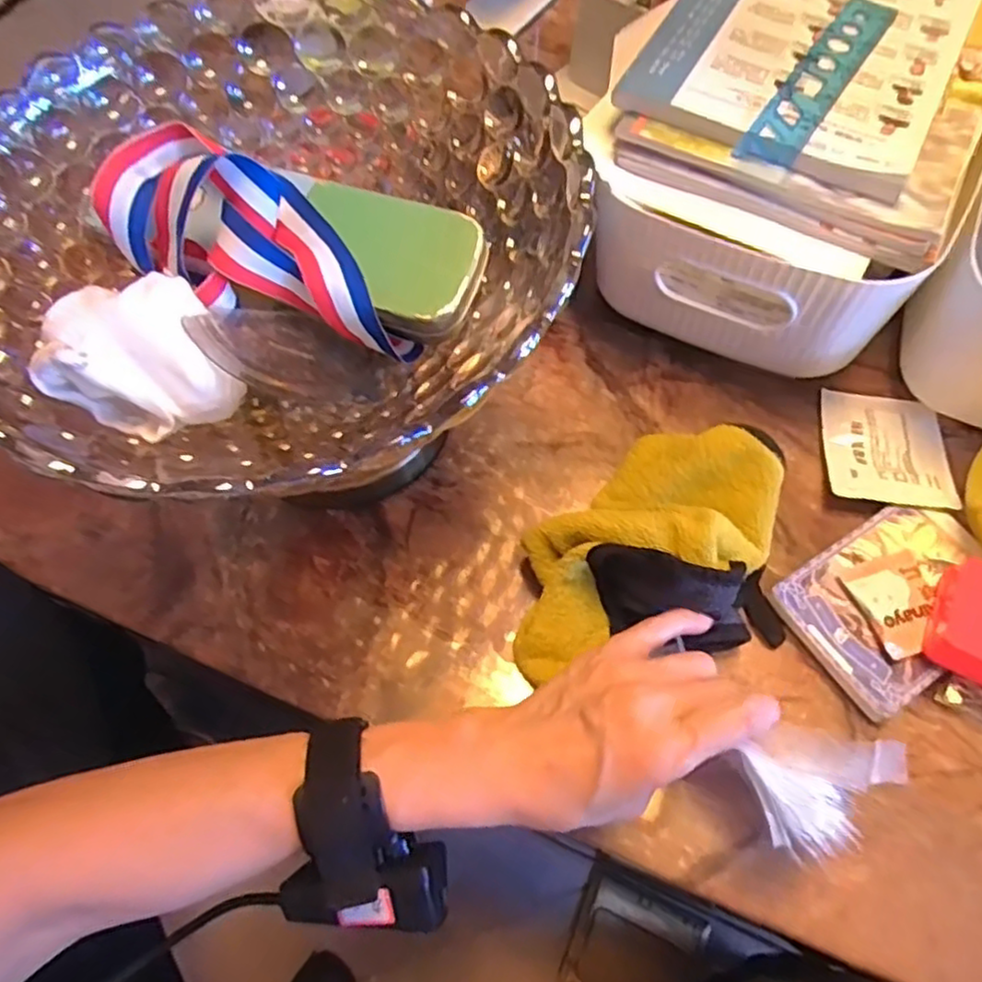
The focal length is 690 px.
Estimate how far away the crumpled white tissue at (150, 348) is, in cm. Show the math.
Opposite edges: (31, 382), (244, 382)
Physical span: about 9.2 cm
Apparent span = 244 - 31 = 213 px
Depth = focal length * physical span / apparent span = 690 * 9.2 / 213 = 29.8 cm
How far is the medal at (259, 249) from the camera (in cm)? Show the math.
Opposite edges: (92, 177), (420, 346)
Physical span: about 17.0 cm
Apparent span = sqrt((420 - 92)^2 + (346 - 177)^2) = 369 px
Depth = focal length * physical span / apparent span = 690 * 17.0 / 369 = 31.8 cm
